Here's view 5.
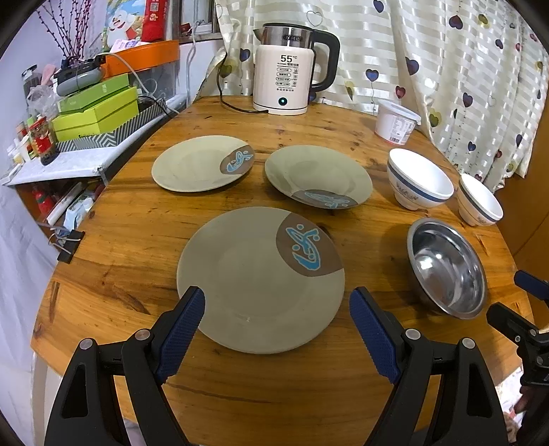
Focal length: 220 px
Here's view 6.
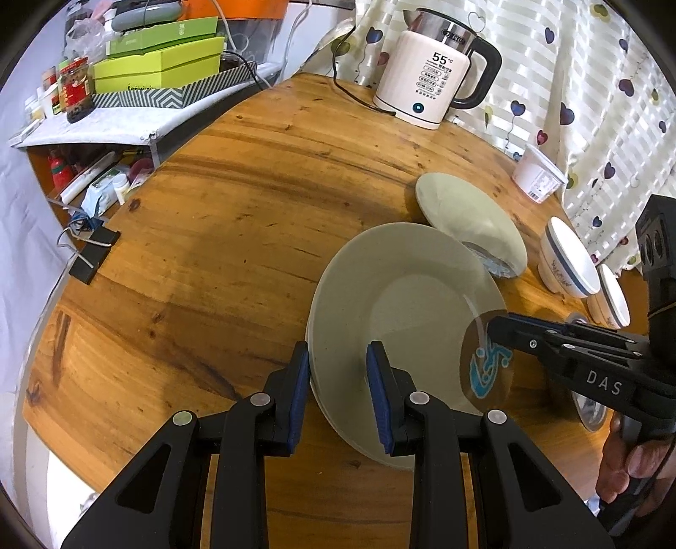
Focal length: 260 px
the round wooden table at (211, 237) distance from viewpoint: 6.8 in
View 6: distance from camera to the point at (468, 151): 16.4 in
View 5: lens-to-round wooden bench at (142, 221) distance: 9.1 in
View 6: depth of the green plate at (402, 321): 6.1 in
